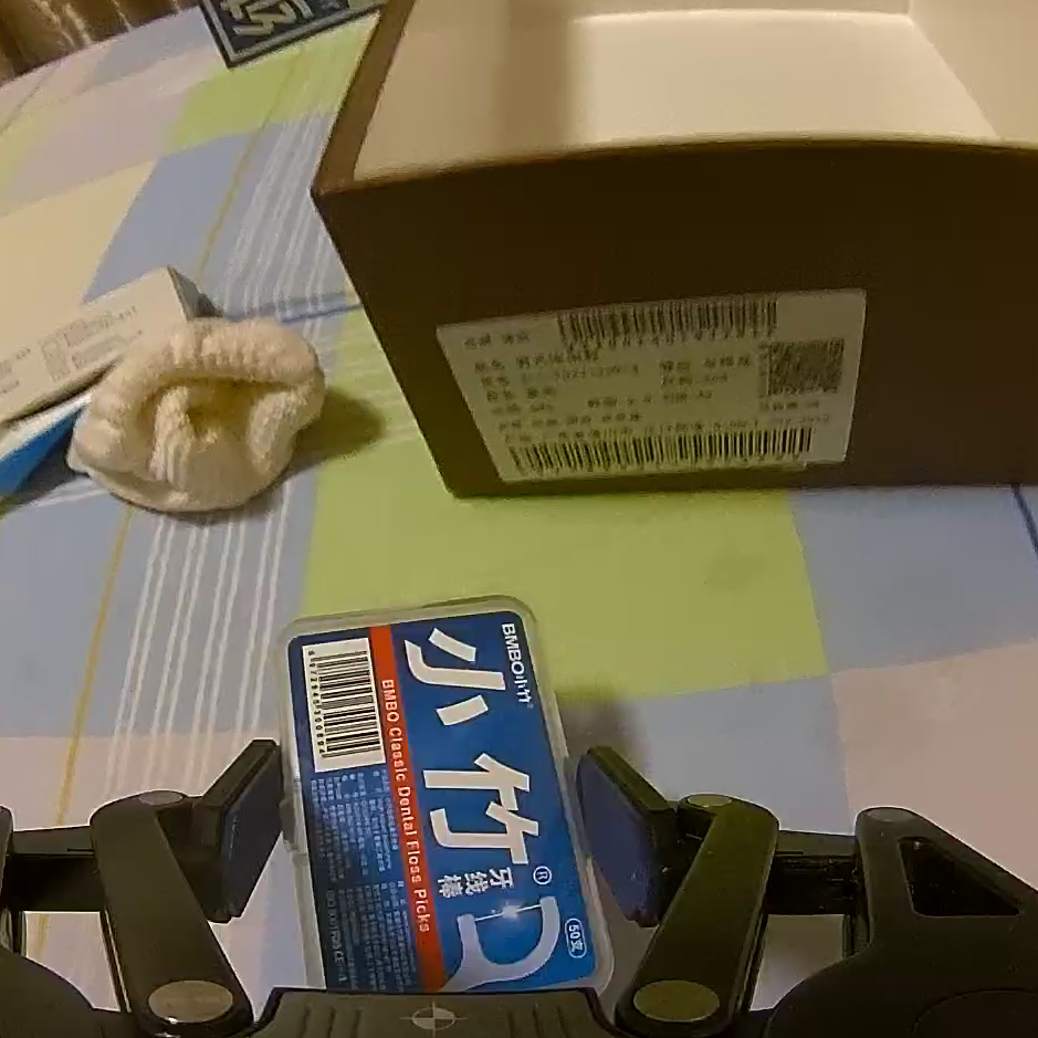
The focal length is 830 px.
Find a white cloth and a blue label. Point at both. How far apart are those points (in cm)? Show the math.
White cloth: pixel (191, 426), depth ~ 25.7 cm
Blue label: pixel (437, 825), depth ~ 12.9 cm
Offset across the image ~ 11.7 cm
Depth offset = 25.7 - 12.9 = 12.8 cm
Total distance = sqrt(offset across the image**2 + depth offset**2) = sqrt(11.7**2 + 12.8**2) = 17.3 cm
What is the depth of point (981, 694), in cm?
18.3
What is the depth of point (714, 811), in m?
0.095
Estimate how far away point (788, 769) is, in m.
0.189
